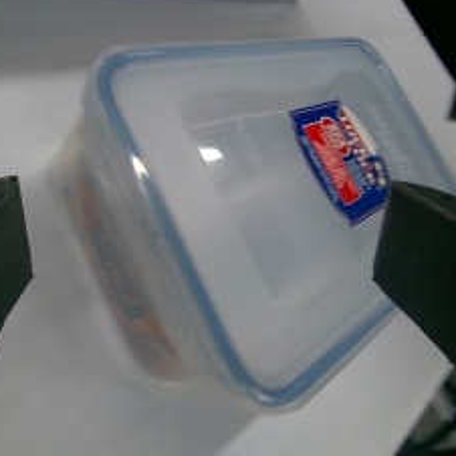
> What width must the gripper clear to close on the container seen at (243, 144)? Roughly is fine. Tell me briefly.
The container seen at (243, 144) measures 12 cm across.
